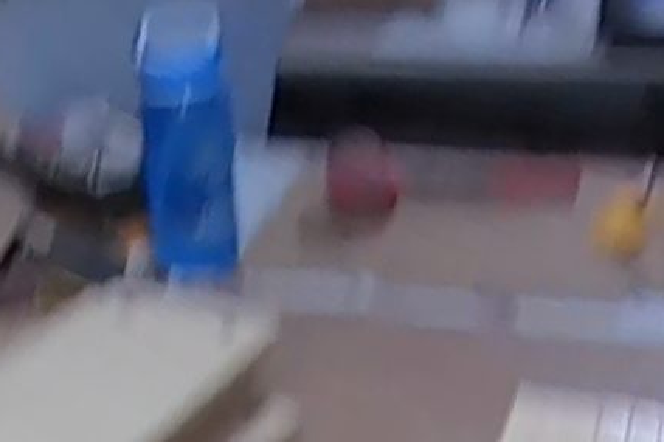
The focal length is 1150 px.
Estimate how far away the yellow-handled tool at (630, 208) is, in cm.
132.2
